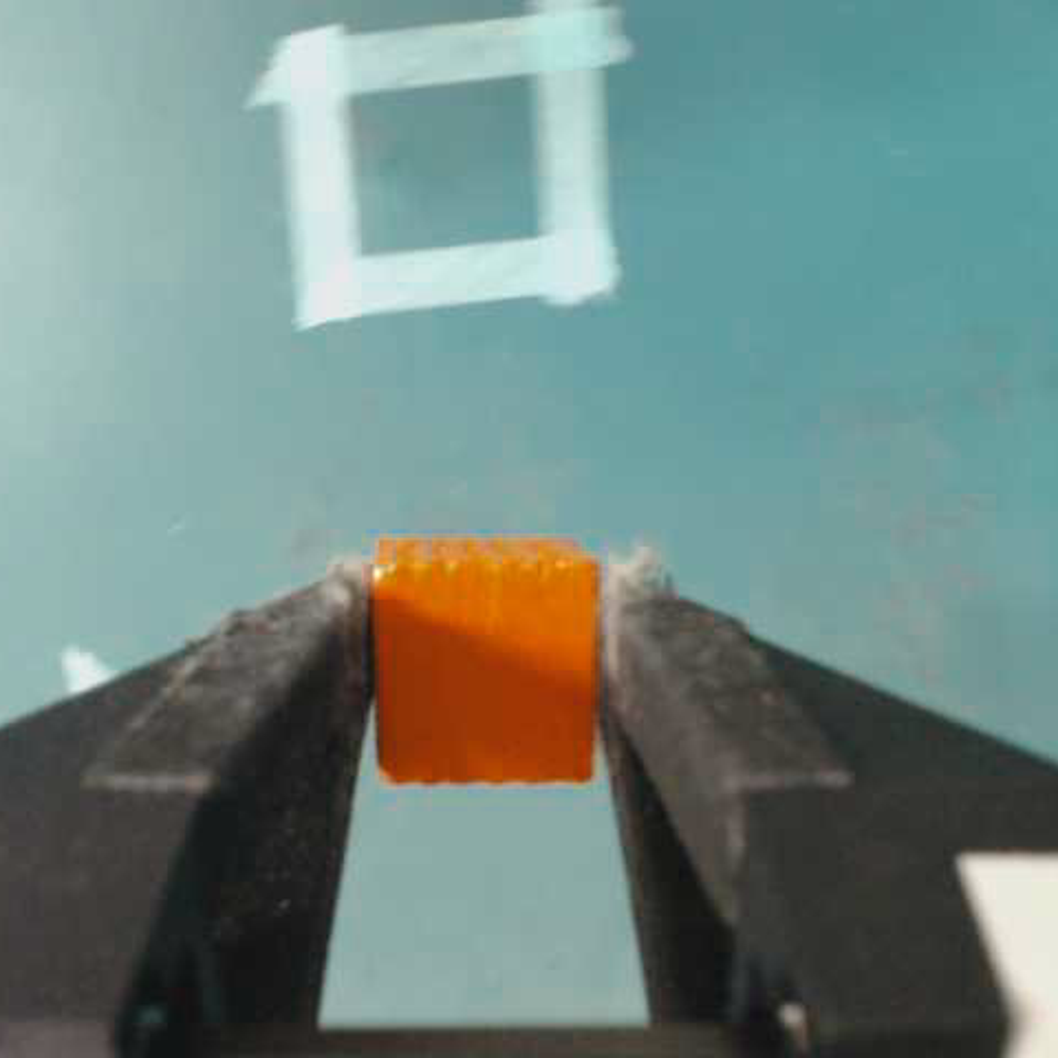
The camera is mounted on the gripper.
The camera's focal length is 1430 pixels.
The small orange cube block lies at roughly 140 mm from the camera.
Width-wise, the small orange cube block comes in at 22 mm.
